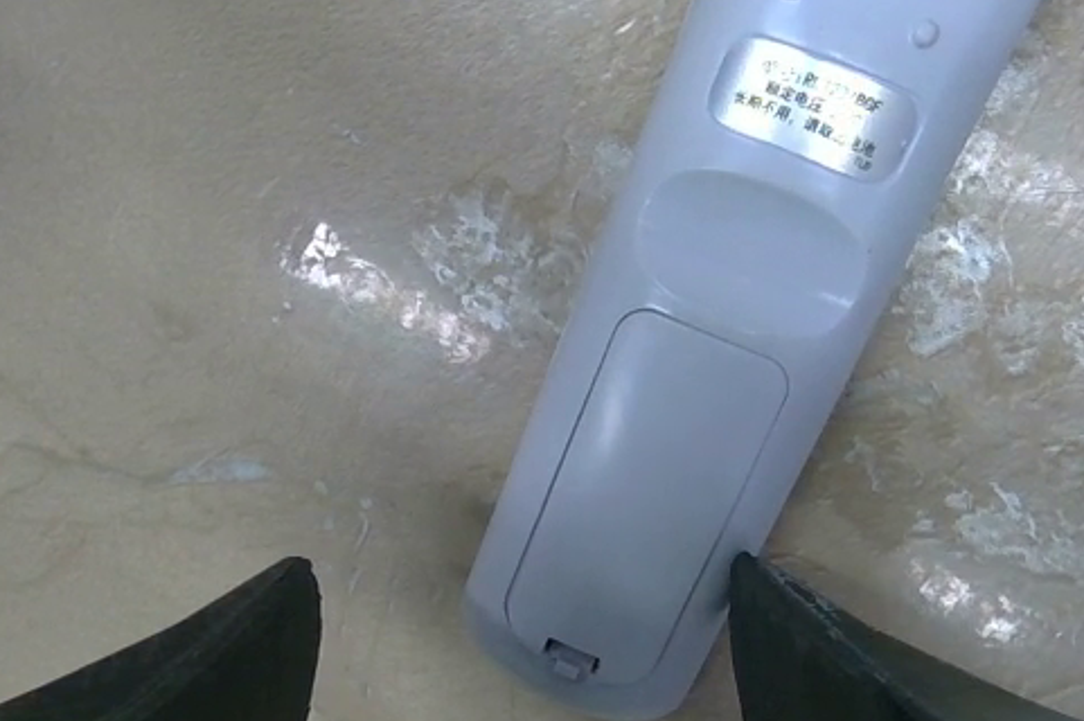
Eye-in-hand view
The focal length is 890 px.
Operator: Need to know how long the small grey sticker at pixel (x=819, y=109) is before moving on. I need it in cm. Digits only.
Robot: 2.7
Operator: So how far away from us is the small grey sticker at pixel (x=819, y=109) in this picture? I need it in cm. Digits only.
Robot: 12.0
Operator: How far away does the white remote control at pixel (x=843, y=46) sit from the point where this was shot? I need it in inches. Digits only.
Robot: 4.7
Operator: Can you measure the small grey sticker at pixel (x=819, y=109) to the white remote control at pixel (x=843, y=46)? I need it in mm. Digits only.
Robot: 8
